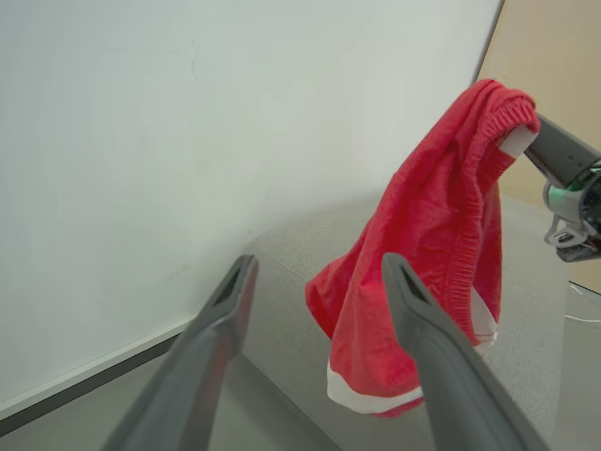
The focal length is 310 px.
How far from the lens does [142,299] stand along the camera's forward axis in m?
0.610

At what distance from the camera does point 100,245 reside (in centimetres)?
51.0

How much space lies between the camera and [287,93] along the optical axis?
0.673 m

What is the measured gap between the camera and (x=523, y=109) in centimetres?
17.3

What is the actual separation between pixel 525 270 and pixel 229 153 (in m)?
0.660

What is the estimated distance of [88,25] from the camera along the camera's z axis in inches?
15.52

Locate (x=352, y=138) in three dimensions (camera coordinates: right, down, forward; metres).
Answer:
(0.155, -0.259, 0.921)

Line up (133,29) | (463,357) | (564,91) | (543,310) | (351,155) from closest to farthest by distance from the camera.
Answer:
(463,357)
(133,29)
(543,310)
(351,155)
(564,91)

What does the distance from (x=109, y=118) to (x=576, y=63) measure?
1.471 metres

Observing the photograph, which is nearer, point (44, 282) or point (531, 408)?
point (531, 408)

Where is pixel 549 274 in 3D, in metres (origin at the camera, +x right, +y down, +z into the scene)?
(0.541, 0.105, 0.630)

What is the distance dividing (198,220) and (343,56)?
519 mm

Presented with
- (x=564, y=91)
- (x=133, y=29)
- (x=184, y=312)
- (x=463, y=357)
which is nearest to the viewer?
(x=463, y=357)

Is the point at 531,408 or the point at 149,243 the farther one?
the point at 149,243

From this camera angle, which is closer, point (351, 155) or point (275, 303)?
point (275, 303)

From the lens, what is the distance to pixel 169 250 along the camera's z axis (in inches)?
24.08

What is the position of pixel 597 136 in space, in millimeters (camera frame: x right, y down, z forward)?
(1092, -329, 1061)

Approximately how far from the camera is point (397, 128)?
1.091 metres

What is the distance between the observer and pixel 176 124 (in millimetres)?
527

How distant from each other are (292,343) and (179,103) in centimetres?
44.2

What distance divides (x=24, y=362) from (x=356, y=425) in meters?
0.544

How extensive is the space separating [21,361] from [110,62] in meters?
0.486

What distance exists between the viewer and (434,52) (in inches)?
41.71
